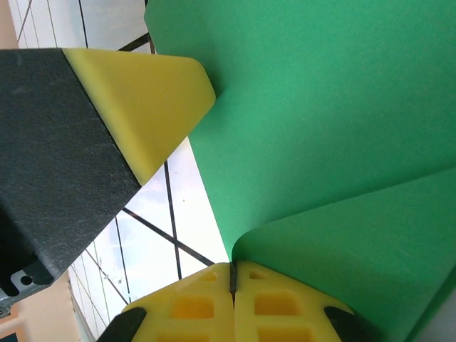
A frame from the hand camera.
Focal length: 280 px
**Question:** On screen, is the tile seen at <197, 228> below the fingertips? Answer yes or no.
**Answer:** no

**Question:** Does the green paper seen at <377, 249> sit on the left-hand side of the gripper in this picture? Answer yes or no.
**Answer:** no

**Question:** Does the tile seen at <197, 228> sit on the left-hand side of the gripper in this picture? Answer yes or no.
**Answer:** yes

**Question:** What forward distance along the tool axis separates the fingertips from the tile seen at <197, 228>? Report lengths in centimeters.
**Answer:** 3.5cm

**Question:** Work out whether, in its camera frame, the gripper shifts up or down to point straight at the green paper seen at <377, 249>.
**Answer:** up

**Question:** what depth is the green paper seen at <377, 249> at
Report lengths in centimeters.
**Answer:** 5.9cm

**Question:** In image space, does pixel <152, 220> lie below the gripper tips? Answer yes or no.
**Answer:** no

